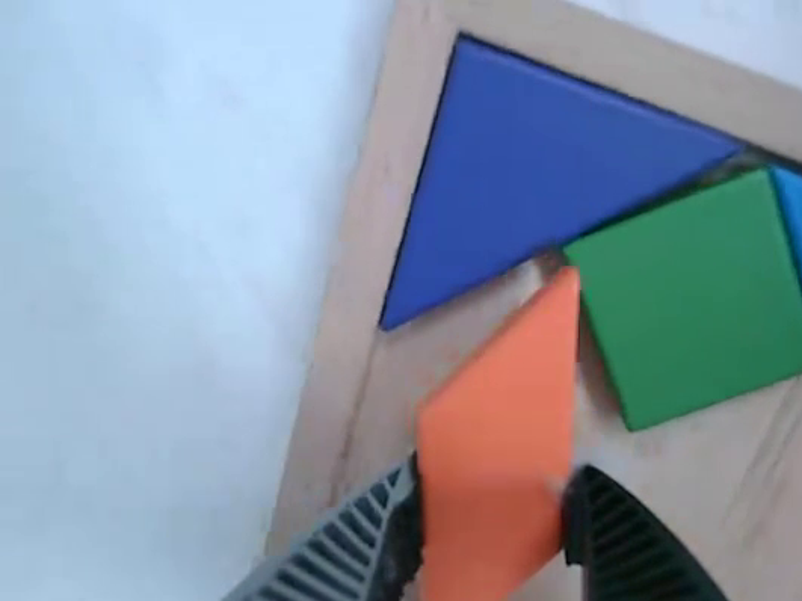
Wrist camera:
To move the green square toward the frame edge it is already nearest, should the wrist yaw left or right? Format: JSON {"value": "left"}
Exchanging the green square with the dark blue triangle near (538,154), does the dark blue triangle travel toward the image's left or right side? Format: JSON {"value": "right"}
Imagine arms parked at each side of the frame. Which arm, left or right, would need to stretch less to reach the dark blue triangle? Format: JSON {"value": "right"}
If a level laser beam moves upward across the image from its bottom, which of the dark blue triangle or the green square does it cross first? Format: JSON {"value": "the green square"}
